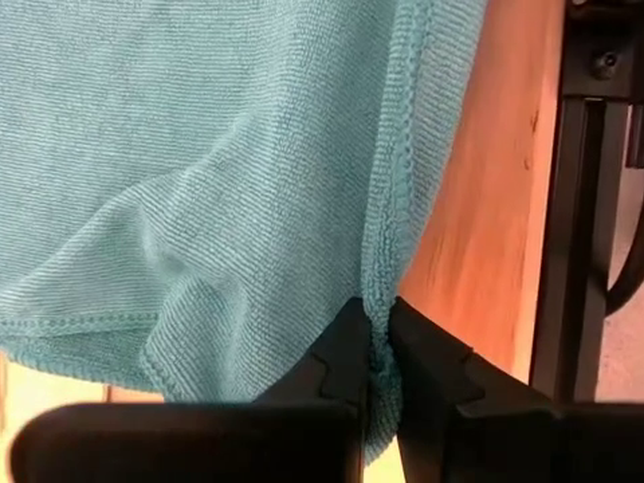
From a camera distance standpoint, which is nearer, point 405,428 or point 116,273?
point 405,428

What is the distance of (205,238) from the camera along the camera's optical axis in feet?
0.420

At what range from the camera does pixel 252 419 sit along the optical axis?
3.5cm

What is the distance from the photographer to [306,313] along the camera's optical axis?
122 millimetres

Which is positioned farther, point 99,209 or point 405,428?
point 99,209

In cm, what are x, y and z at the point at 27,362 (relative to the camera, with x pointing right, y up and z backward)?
(-9.3, -3.9, -14.0)

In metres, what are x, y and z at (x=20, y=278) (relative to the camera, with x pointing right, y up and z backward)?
(-0.098, -0.012, -0.144)

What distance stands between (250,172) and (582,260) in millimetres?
103

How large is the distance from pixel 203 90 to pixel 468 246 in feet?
0.310

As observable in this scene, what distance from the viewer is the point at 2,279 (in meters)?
0.146

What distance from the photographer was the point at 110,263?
0.457ft

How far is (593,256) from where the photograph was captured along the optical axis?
127mm

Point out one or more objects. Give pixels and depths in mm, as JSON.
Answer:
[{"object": "towel", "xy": [175, 161], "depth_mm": 137}]

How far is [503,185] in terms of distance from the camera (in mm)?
128

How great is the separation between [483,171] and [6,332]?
0.158 meters

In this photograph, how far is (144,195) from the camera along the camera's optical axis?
0.444 feet

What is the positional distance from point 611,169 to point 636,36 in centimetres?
3.6
